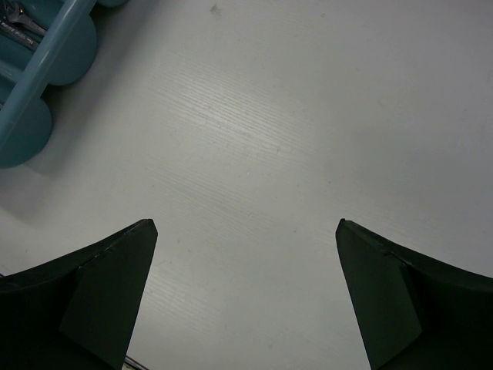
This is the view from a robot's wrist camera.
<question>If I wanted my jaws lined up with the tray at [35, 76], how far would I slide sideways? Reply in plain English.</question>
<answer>From here, 8.8 inches to the left.</answer>
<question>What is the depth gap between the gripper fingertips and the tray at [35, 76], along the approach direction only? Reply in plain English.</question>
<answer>Still 8.3 inches.</answer>
